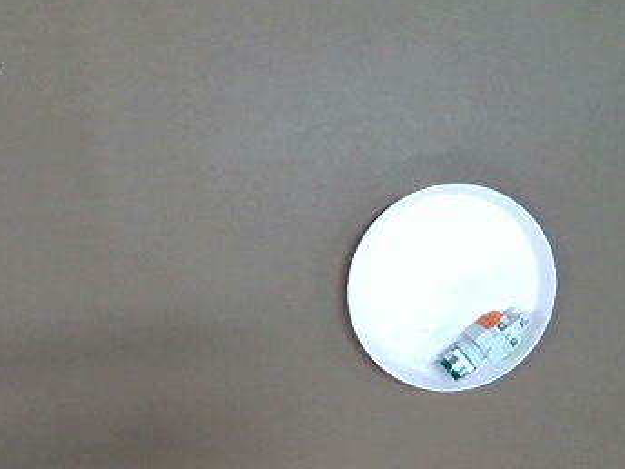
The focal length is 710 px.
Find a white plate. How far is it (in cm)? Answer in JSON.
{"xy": [453, 255], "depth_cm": 62.8}
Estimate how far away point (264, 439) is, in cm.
66.4
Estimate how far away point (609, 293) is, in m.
0.635
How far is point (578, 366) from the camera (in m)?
0.647
